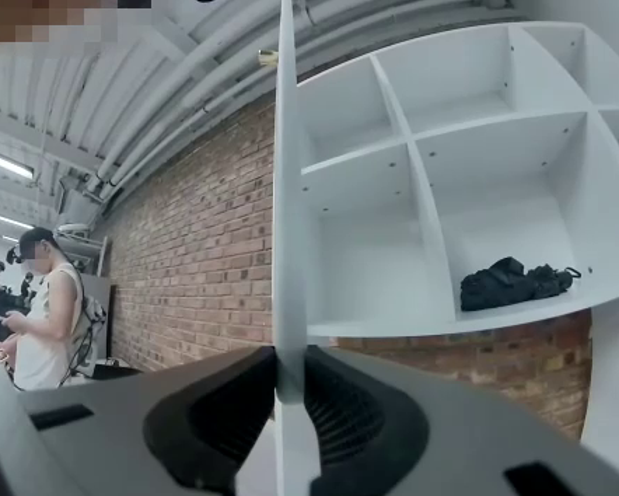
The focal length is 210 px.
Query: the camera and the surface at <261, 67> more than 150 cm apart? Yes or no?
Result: no
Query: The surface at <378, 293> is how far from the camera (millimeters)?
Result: 536 mm, roughly.
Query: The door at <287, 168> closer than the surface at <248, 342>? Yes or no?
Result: yes
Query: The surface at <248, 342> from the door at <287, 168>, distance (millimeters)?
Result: They're about 793 mm apart.
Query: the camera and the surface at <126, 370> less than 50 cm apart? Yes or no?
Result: no
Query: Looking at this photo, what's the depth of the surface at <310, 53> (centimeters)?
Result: Roughly 93.1 cm from the viewpoint.
